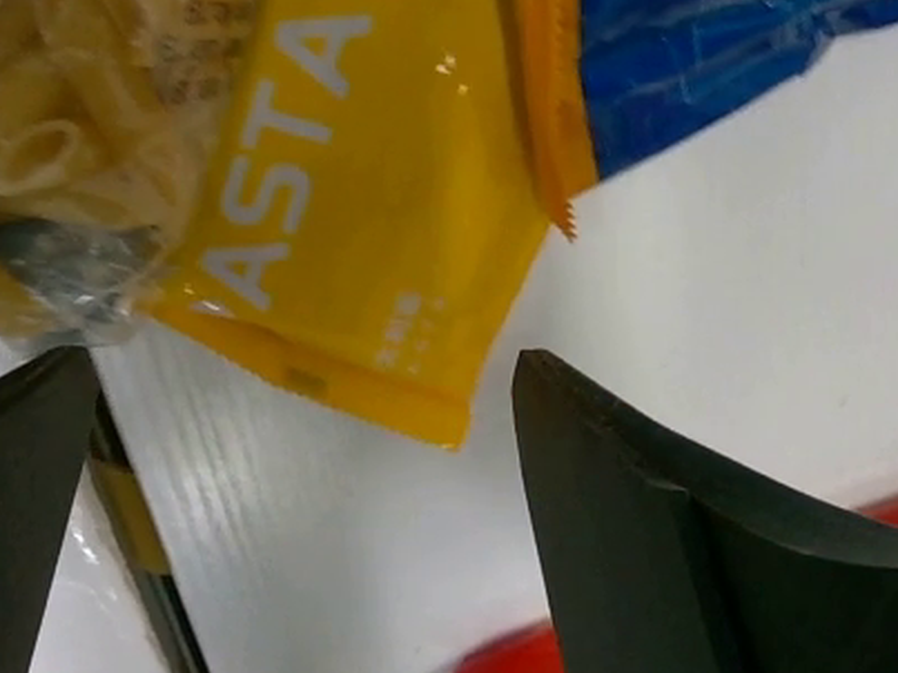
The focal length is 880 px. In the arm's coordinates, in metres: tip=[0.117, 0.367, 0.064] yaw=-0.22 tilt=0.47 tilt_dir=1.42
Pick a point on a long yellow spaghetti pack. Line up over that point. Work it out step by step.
Long yellow spaghetti pack: pixel (371, 226)
Spot straight below the gripper: (311, 293)
Offset right in the image ≈ 0.011 m
Offset up in the image ≈ 0.014 m
Image right, in the arm's axes = (cos(yaw), sin(yaw)) = (cos(-0.22), sin(-0.22)) = (0.976, -0.218)
Image up, in the arm's axes = (-sin(yaw), cos(yaw)) = (0.218, 0.976)
Move = offset right × image right + offset up × image up = 0.011 × (0.976, -0.218) + 0.014 × (0.218, 0.976) = (0.014, 0.011) m
Target = tip + move = (0.117, 0.367) + (0.014, 0.011) = (0.131, 0.378) m
Length of the move = √(0.014² + 0.011²) = 0.018 m
Lined up before the move (within 0.02 m)? 0.018 < 0.02, so yes
